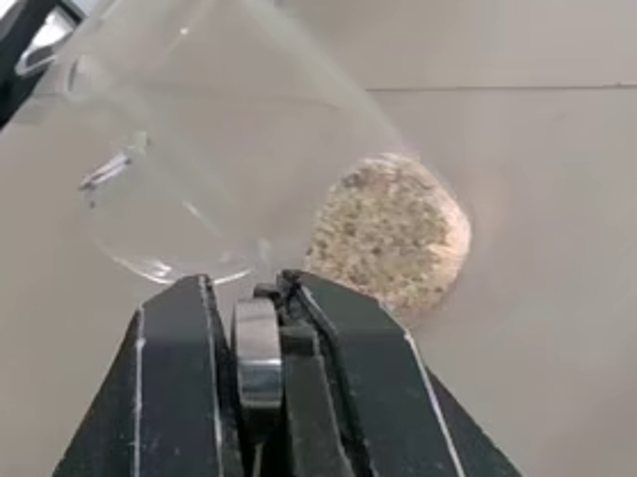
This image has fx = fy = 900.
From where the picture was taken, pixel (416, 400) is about 7 centimeters away.
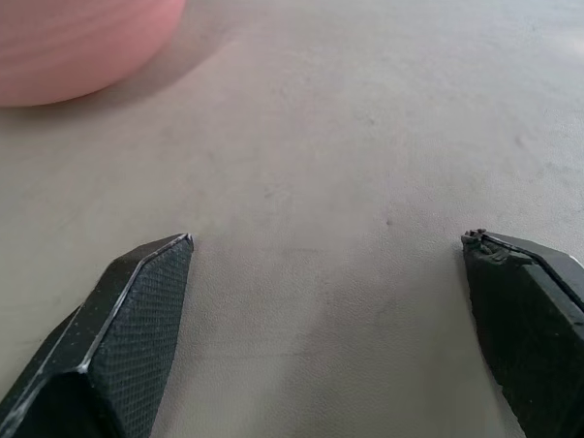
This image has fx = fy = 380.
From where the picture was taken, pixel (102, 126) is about 14 centimeters away.
